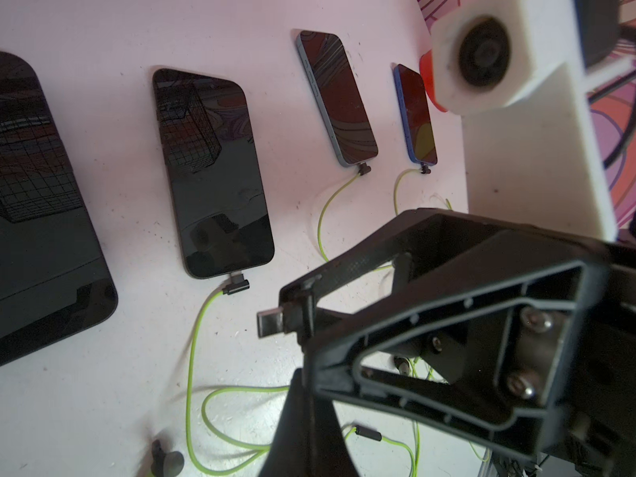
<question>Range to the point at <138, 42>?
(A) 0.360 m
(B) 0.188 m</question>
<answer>B</answer>
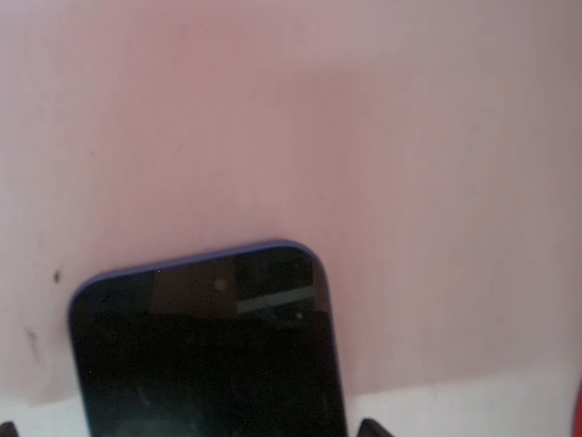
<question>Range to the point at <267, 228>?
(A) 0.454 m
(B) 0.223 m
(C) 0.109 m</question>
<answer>C</answer>
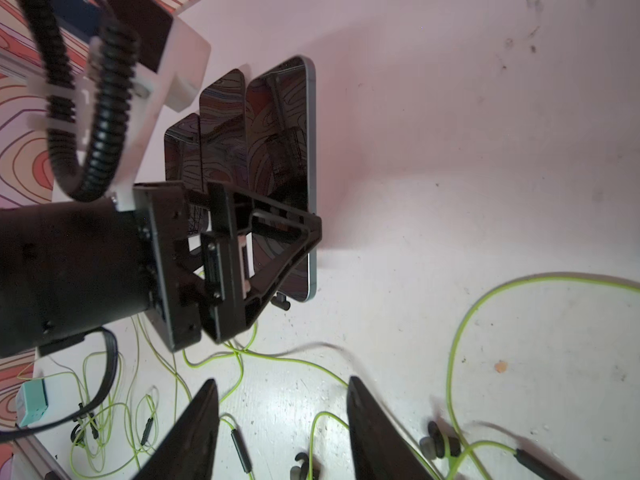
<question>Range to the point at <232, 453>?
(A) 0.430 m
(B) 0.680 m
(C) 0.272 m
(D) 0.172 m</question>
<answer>C</answer>
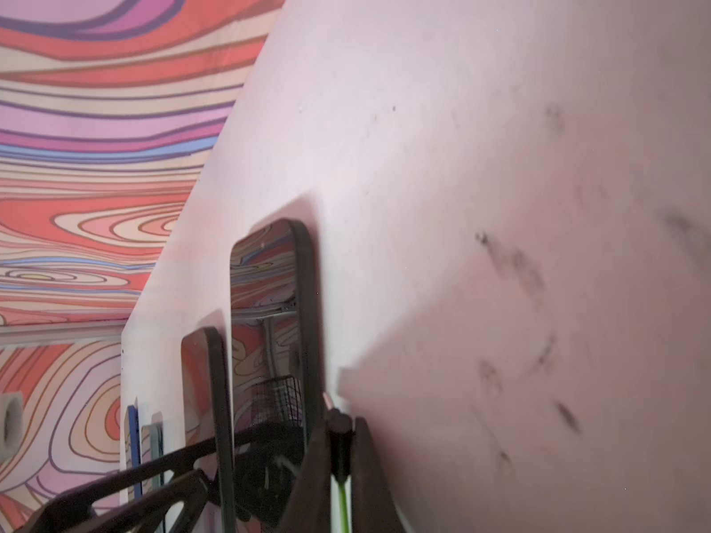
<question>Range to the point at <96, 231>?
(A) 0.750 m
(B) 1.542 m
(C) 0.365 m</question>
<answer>C</answer>
